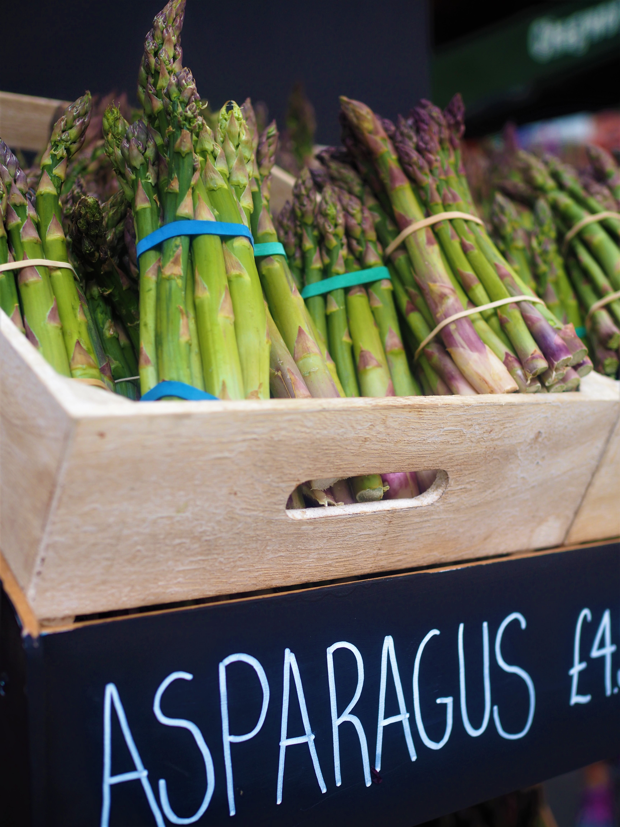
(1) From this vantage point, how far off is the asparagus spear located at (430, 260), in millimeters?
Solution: 545 mm
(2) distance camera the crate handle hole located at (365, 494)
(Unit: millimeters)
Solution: 455 mm
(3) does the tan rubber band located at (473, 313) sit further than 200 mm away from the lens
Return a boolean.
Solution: true
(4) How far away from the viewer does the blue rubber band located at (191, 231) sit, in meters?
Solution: 0.43 m
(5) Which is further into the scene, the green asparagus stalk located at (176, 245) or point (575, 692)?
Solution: point (575, 692)
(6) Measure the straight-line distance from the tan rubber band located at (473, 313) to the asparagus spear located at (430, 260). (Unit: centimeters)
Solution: 5 cm
